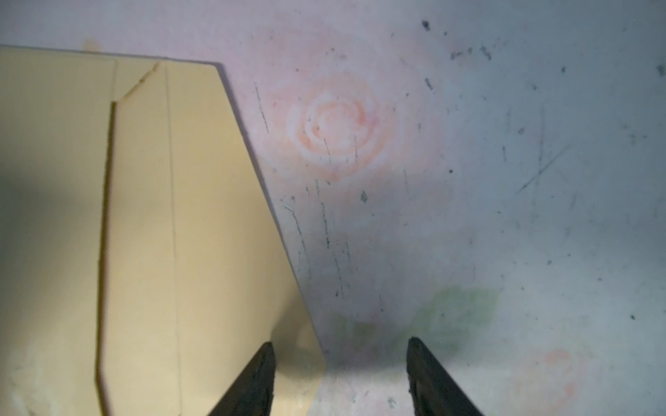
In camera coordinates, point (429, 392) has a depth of 0.07 m.
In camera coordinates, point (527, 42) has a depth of 0.10 m.
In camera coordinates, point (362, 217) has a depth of 0.10 m.
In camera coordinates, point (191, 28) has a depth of 0.08 m.
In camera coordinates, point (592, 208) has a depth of 0.11 m.
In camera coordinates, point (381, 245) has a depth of 0.10 m.
